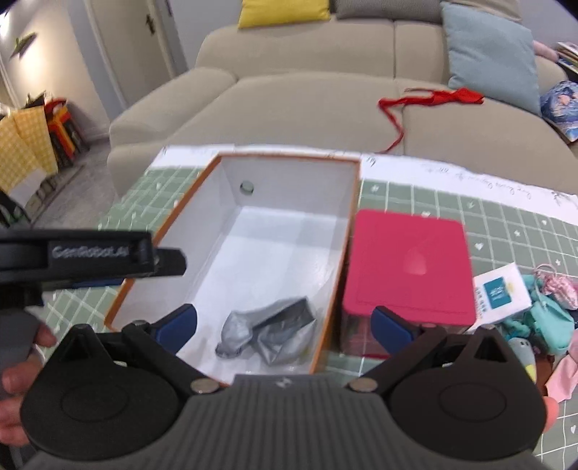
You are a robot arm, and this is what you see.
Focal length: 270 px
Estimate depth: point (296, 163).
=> Somewhere near 14.2 in.
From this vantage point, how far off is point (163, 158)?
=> It's about 26.1 in away.
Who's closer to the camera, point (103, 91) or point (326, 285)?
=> Point (326, 285) is nearer.
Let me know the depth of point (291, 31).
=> Estimated at 36.3 in.
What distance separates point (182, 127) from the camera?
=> Close to 31.7 in.
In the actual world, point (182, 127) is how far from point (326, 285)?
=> 29.5 in
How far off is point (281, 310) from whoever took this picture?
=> About 11.1 in.
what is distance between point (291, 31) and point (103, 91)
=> 69.5 in or so.
